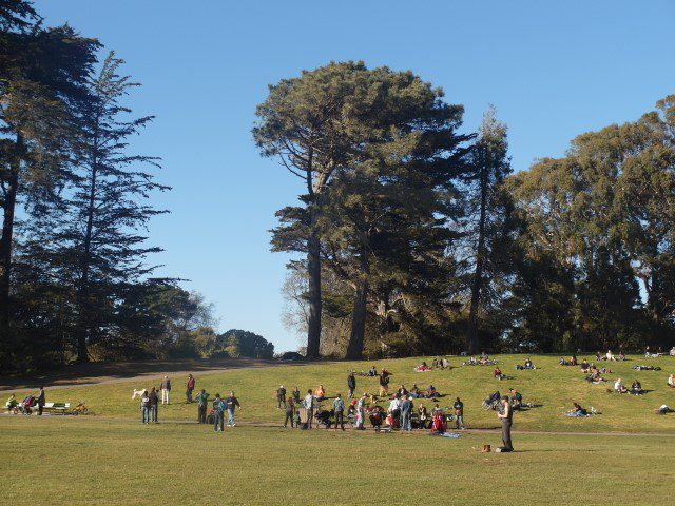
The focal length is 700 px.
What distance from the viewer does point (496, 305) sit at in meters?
60.5

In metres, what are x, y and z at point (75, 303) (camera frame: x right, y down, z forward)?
(-19.49, 3.73, 51.84)

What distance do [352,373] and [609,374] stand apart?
15694 mm

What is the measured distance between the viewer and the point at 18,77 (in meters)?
47.3

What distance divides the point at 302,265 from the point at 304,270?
87.2 inches

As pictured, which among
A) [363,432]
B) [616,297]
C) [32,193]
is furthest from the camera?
[616,297]

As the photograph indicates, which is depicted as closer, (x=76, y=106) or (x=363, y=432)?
(x=363, y=432)

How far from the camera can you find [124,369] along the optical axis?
4806 cm

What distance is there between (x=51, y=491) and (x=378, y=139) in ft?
146

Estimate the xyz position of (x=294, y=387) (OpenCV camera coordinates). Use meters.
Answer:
(-2.47, 7.78, 40.34)

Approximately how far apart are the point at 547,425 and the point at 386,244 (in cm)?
2485

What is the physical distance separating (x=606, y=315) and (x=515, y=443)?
41.1 metres

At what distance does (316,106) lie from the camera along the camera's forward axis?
53.3 meters

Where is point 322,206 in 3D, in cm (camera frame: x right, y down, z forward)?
(-114, -351, 5219)

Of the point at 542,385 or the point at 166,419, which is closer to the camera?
the point at 166,419

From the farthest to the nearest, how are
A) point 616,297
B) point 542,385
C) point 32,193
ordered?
point 616,297, point 32,193, point 542,385

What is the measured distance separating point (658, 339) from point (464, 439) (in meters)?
41.8

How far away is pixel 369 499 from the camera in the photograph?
12.2m

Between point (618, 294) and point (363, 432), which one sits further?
point (618, 294)

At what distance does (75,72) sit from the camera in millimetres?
54125

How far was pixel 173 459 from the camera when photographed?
1678cm

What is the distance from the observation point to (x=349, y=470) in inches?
623

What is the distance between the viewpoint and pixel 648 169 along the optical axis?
200 ft
